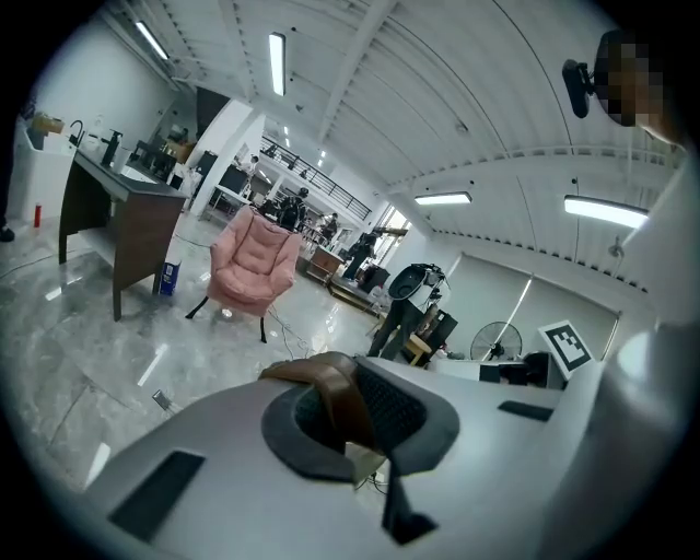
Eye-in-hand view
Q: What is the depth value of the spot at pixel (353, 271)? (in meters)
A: About 4.680 m from the camera.
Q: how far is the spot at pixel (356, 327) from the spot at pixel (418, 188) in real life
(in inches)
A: Somewhere around 114.5 in.
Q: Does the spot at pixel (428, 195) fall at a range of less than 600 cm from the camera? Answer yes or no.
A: Yes
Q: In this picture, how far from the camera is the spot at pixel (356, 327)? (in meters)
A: The spot at pixel (356, 327) sits about 2.676 m away.
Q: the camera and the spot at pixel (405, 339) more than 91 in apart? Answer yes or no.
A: No
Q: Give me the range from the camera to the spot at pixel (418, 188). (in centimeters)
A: Maybe 291.5 cm.
